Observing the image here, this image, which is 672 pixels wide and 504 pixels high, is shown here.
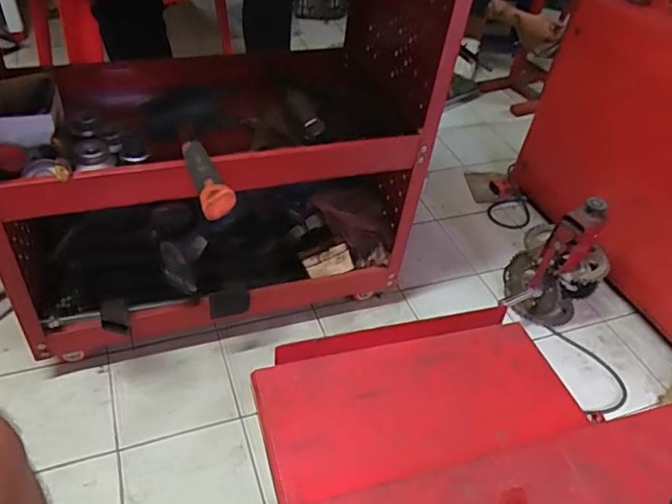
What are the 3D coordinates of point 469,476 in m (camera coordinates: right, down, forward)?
(0.135, 0.228, 0.559)

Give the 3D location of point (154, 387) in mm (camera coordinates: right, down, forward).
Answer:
(-322, 241, 972)

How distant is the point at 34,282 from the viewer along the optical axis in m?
0.941

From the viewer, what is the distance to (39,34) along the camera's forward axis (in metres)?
1.934

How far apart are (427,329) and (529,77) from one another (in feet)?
5.390

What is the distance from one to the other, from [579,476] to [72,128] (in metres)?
0.823

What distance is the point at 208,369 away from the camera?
3.324ft

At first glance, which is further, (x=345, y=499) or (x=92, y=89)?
(x=92, y=89)

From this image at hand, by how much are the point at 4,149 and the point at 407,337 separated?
24.03 inches

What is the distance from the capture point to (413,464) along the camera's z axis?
22.13 inches

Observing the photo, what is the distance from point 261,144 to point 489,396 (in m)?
0.547

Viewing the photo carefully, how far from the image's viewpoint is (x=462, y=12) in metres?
0.779

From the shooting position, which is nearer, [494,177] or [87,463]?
[87,463]

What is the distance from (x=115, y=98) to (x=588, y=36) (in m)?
1.062

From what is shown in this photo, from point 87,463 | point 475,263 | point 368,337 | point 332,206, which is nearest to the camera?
point 368,337

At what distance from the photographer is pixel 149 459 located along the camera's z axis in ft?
2.851

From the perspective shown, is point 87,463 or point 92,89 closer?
point 87,463

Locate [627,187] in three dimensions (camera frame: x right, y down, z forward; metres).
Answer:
(0.630, -0.140, 1.192)

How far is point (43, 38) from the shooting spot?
1970 mm

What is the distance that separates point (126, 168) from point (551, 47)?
1576 mm

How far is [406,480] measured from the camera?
54.6cm

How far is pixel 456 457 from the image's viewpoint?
1.882 feet

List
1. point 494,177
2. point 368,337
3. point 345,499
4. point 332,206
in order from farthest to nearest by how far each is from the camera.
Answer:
point 494,177 > point 332,206 > point 368,337 > point 345,499
